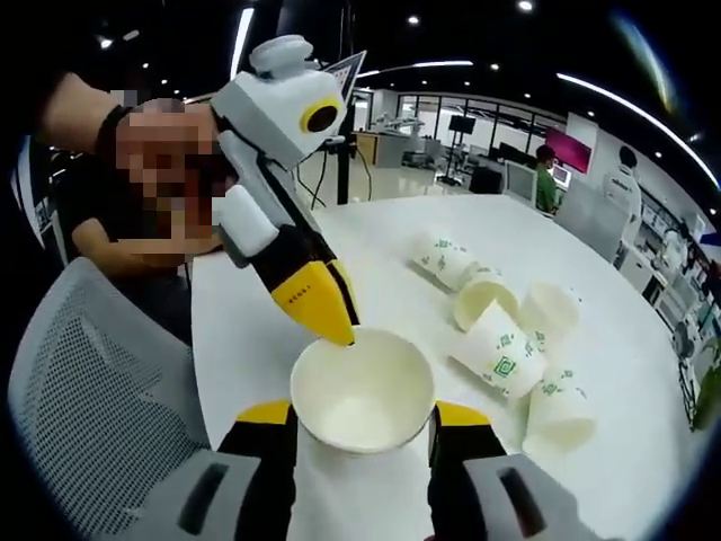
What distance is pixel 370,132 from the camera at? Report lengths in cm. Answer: Depth: 401.2cm.
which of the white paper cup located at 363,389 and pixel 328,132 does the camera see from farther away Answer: Pixel 328,132 is the farther one.
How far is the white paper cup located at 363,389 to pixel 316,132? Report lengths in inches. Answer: That's roughly 6.3in.
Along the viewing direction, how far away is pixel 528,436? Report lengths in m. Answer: It's 0.134m away.
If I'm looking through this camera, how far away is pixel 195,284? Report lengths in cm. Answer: Somewhere near 28.4cm.
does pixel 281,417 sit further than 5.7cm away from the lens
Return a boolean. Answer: True
